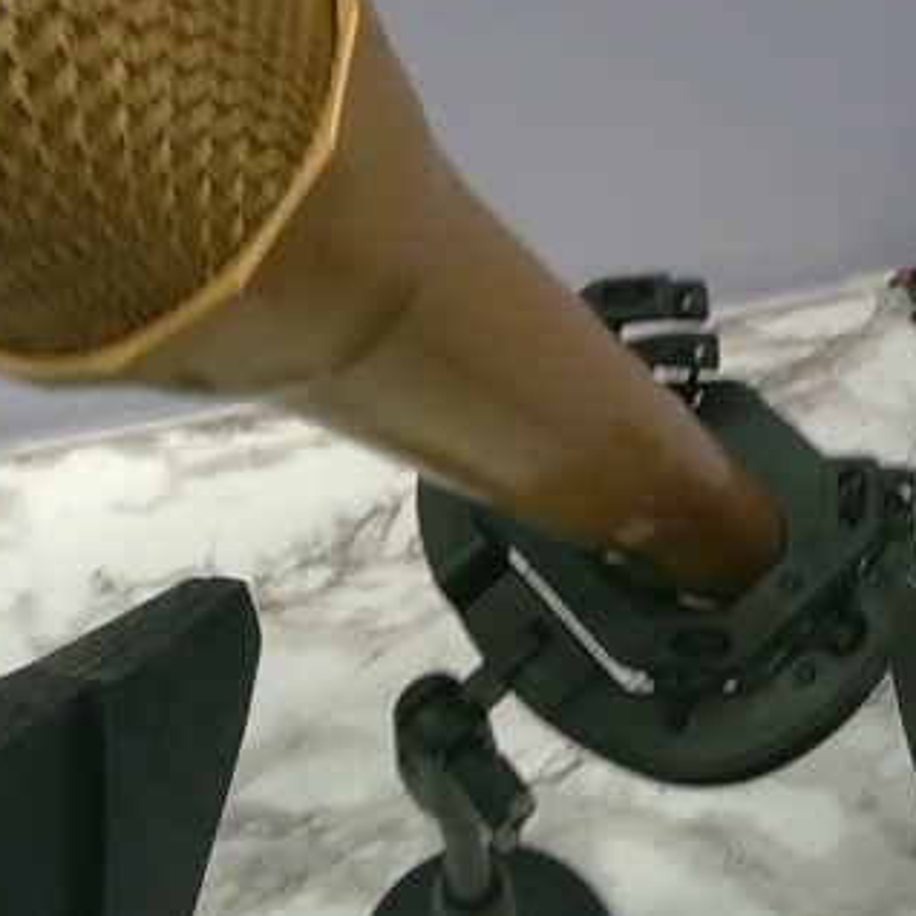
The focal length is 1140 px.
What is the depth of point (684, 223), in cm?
60.7
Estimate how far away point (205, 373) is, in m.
0.10
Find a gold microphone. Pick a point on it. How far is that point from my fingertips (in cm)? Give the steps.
Where the fingertips would meet: at (569, 605), depth ≈ 14.9 cm
Gold microphone: at (67, 73), depth ≈ 7.4 cm
Forward = object depth - fingertip depth = 7.4 - 14.9 = -7.5 cm
Right of the fingertips ≈ -3.0 cm
Down from the fingertips ≈ -4.5 cm
Distance = sqrt(forward^2 + right^2 + down^2) = sqrt((-7.5)^2 + (-3.0)^2 + (-4.5)^2) = 9.2 cm
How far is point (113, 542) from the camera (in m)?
0.55
